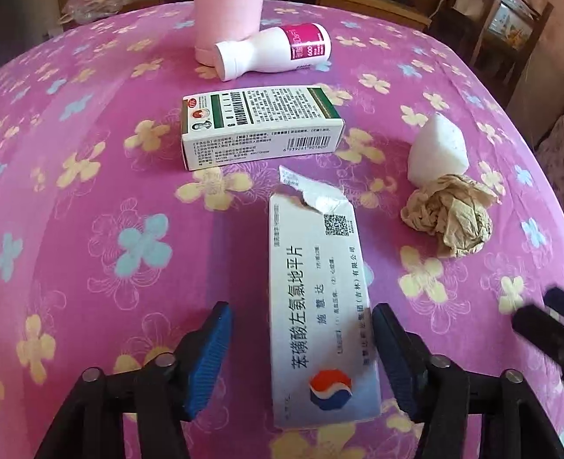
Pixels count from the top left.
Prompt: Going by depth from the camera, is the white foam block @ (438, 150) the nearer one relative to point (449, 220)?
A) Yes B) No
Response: B)

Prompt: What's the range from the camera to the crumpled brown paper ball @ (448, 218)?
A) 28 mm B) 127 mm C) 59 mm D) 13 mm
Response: B)

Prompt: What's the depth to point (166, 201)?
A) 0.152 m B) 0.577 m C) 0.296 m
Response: A)

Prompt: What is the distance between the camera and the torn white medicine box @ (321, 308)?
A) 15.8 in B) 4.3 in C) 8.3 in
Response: B)

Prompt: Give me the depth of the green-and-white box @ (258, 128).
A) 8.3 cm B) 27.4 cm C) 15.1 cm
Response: C)

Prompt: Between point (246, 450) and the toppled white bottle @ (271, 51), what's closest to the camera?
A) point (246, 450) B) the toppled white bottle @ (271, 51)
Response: A)

